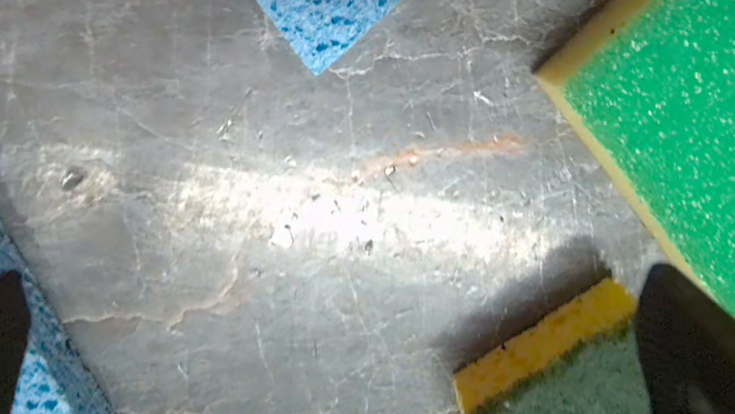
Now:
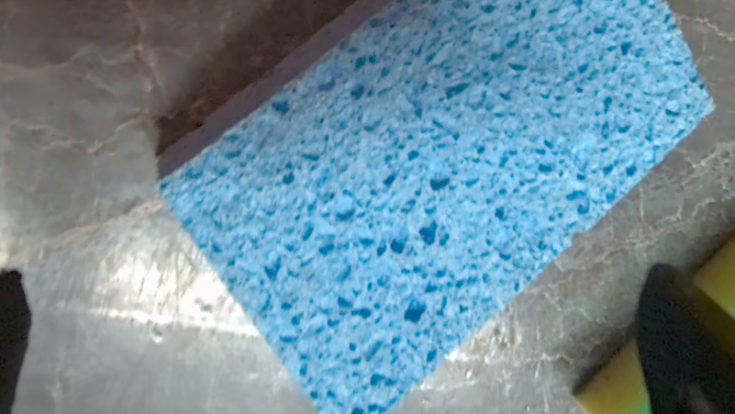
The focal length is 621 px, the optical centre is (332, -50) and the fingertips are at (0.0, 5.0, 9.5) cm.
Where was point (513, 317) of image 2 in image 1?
out of view
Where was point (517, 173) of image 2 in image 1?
out of view
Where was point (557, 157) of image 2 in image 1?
out of view
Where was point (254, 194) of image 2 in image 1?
out of view
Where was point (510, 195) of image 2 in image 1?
out of view
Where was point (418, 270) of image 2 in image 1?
out of view
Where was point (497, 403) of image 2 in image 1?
[460, 75]
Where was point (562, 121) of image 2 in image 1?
out of view
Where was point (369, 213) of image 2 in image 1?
out of view
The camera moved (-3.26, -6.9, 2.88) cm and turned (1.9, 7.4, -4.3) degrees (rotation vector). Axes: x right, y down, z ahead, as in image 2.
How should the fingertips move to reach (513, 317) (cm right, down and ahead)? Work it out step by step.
In image 1: out of view, so can't triangulate
Depth ≈ 16.6 cm
Right of the camera ≈ 4.9 cm
Down from the camera ≈ 9.2 cm
Offset = (right, down, depth) − fingertips = (4.9, 9.2, 16.6) − (0.0, 5.0, 9.5) = (4.9, 4.2, 7.1) cm
If I closed now, would that point be between the fingertips? no
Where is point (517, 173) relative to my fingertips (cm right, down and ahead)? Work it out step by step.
In image 1: out of view, so can't triangulate
Depth ≈ 14.7 cm
Right of the camera ≈ 4.4 cm
Down from the camera ≈ 5.0 cm
Offset = (right, down, depth) − fingertips = (4.4, 5.0, 14.7) − (0.0, 5.0, 9.5) = (4.4, 0.0, 5.2) cm
If I closed now, would that point be between the fingertips? no
